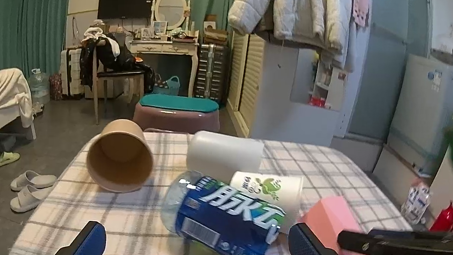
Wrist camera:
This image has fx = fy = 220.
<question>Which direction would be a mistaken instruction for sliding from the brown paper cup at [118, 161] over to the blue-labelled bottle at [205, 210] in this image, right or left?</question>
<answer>left</answer>
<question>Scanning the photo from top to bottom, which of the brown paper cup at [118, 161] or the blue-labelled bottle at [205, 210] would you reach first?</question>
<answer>the brown paper cup</answer>
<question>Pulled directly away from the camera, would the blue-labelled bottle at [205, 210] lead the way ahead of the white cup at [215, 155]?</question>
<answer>no</answer>
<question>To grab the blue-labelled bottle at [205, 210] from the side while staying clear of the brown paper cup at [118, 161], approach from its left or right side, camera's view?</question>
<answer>right</answer>
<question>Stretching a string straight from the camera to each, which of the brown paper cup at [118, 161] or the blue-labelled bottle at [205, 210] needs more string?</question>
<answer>the brown paper cup</answer>
